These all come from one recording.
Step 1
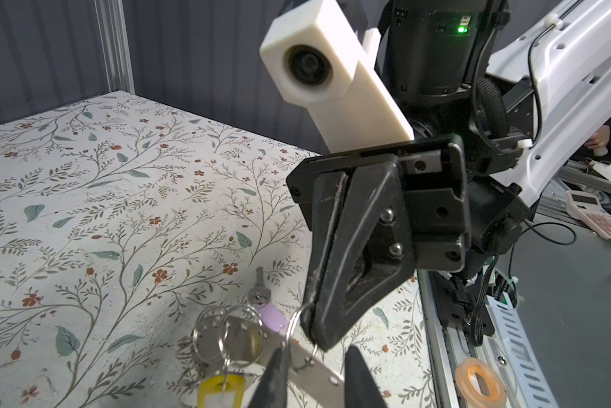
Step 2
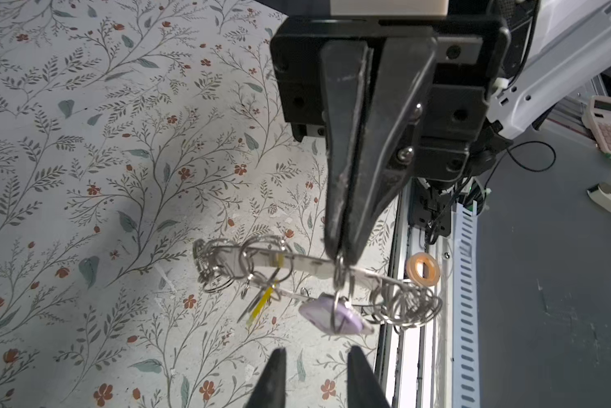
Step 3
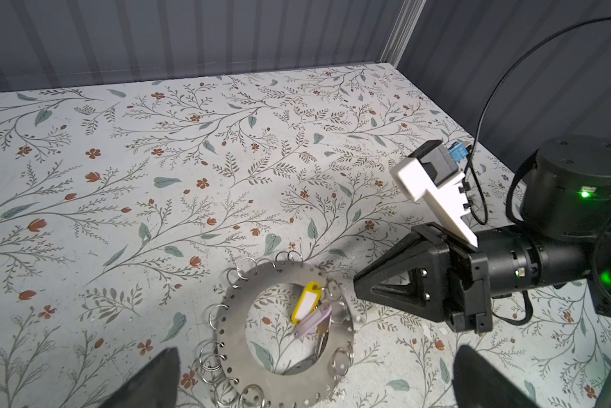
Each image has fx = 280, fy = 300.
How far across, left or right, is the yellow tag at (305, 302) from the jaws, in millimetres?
For the yellow tag at (305, 302): 7 mm to the left.
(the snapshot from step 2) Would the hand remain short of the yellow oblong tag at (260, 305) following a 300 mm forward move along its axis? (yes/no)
no
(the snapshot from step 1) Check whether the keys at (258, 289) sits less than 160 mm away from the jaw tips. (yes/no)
no
